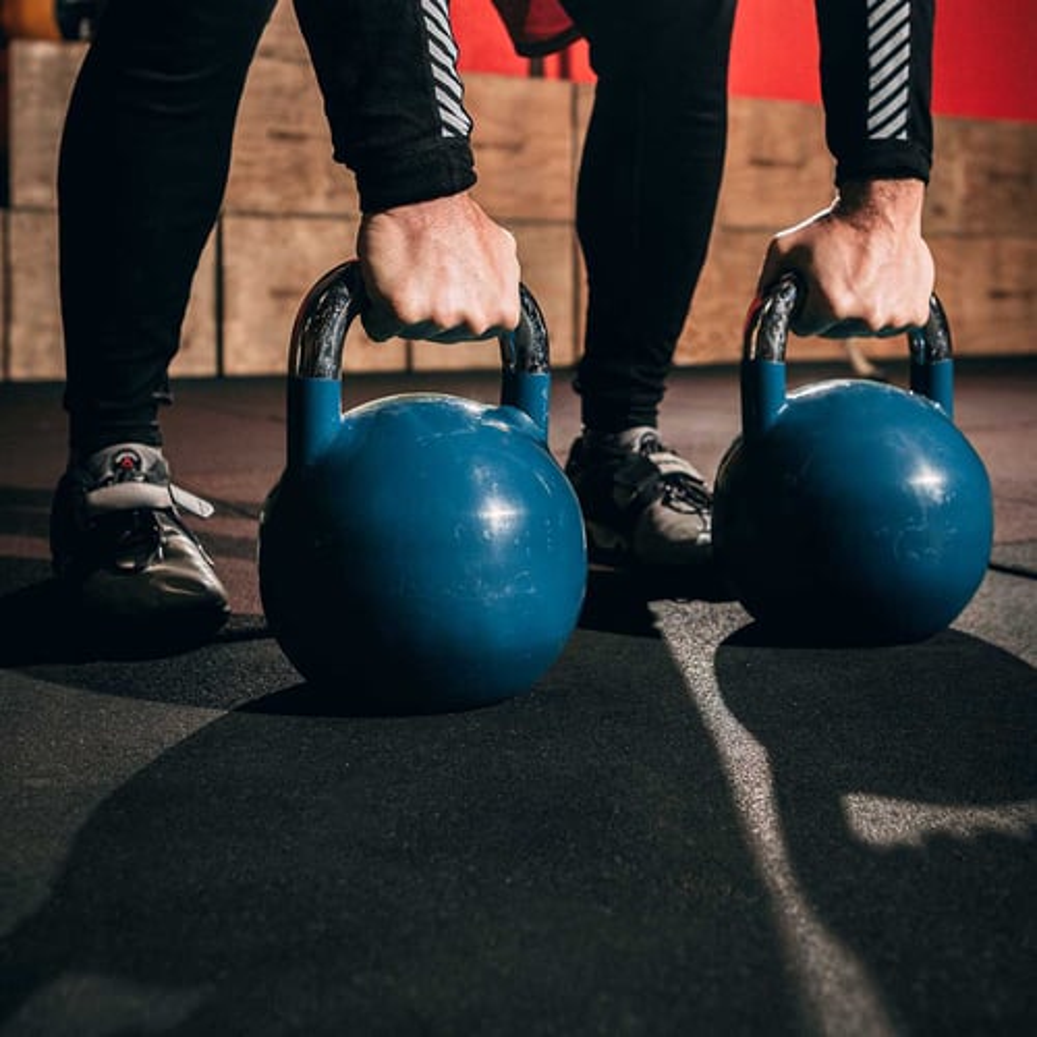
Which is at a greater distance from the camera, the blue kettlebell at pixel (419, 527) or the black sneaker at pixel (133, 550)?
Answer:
The black sneaker.
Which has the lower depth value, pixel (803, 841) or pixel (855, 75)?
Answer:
Pixel (803, 841).
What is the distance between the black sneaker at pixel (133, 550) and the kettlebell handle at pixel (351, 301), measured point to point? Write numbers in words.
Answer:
Thirty-three centimetres.
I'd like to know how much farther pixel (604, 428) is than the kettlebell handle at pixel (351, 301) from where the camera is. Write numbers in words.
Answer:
Fifty-three centimetres.
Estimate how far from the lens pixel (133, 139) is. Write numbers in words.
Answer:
One hundred seventy-two centimetres.
